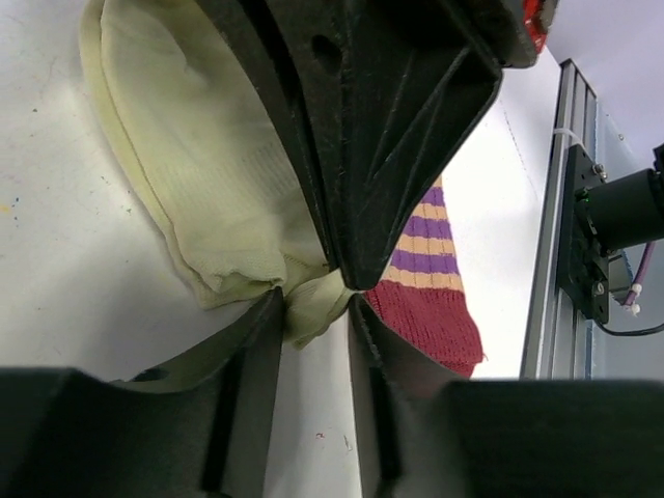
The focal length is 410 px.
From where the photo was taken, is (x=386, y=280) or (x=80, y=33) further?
(x=386, y=280)

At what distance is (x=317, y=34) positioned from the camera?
0.082 meters

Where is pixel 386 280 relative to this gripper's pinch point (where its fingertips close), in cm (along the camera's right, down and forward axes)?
(3.2, -0.4, 3.8)

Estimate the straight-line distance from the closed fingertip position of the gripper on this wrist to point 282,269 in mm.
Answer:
17

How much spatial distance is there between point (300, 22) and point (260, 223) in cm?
8.6

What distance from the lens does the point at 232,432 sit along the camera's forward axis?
0.072 metres

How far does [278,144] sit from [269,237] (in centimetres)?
4.3

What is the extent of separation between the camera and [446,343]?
7.61 inches

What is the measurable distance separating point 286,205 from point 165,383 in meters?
0.108

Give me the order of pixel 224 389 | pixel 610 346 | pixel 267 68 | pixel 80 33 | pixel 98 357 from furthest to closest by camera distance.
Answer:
pixel 610 346 > pixel 80 33 > pixel 98 357 > pixel 267 68 > pixel 224 389

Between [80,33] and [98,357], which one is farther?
[80,33]

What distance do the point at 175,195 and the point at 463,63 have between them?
0.342ft

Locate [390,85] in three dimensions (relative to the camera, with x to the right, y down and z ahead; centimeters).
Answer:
(1.6, -4.4, 10.8)

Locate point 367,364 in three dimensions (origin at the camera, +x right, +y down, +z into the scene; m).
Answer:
(0.008, 0.023, 0.083)

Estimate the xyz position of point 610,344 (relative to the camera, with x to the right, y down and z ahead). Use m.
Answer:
(0.241, 0.080, 0.345)

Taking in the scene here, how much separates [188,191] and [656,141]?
0.700m

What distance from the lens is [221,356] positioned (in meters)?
0.085

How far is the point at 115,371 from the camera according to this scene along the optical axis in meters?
0.125

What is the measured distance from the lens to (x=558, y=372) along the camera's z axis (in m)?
0.289

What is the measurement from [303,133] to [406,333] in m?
0.107

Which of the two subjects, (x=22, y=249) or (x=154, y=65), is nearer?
(x=22, y=249)

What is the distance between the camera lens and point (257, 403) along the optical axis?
95mm

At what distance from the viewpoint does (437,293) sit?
0.700 feet

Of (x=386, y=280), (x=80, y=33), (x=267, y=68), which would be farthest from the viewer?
(x=386, y=280)

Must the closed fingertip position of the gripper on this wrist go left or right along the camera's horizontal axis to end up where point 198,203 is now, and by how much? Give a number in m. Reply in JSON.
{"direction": "left", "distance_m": 0.043}

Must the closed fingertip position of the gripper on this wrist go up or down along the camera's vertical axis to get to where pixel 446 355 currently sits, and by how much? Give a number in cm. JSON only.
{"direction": "down", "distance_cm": 3.1}

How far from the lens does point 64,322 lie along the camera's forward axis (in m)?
0.120
